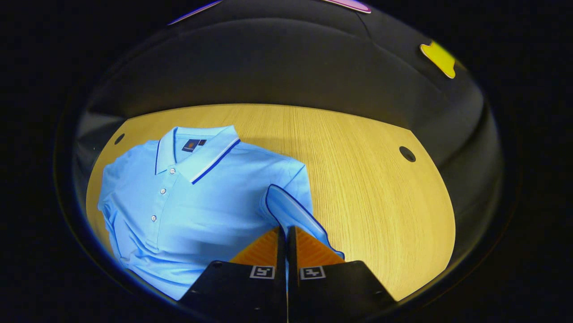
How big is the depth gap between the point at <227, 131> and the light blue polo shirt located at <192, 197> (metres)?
0.077
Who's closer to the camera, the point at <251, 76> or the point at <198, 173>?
point at <198, 173>
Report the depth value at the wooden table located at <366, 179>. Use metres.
0.206
